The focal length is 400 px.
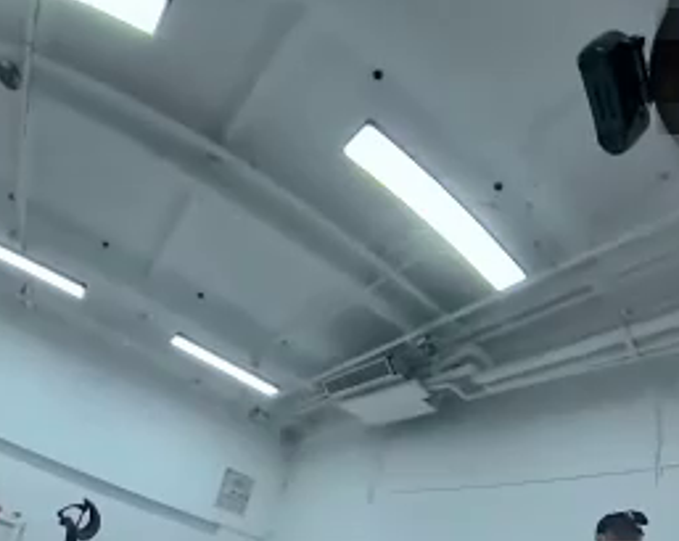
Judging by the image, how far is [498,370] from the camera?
113.28 inches

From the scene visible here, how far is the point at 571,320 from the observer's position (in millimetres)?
3211

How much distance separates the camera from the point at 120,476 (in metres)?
3.62

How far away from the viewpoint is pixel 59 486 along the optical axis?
125.17 inches

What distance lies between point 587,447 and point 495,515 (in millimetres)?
841

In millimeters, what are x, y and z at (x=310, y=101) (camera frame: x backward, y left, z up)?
(-2699, 156, 1094)

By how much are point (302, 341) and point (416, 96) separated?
260.6cm

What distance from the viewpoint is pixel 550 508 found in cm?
238.2

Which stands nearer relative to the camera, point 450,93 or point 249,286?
point 450,93

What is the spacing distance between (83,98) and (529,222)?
3215 mm

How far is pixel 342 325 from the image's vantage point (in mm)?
3991

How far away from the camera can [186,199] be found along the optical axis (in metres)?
3.24

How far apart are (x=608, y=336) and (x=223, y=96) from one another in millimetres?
2829

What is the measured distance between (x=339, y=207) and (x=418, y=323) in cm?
125.2

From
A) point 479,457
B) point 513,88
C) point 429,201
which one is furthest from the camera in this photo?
point 479,457

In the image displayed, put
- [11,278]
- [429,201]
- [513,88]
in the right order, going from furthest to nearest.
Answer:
[11,278], [513,88], [429,201]

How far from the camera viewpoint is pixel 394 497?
3.38 m

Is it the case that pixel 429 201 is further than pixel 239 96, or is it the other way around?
pixel 239 96

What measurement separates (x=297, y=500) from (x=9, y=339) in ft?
13.30

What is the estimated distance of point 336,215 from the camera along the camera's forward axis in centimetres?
325.4

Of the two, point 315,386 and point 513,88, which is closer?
point 513,88

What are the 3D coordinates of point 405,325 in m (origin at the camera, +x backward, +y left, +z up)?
(-3.545, -0.576, -0.461)

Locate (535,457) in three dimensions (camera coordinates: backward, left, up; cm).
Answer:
(-275.7, -154.2, -128.8)
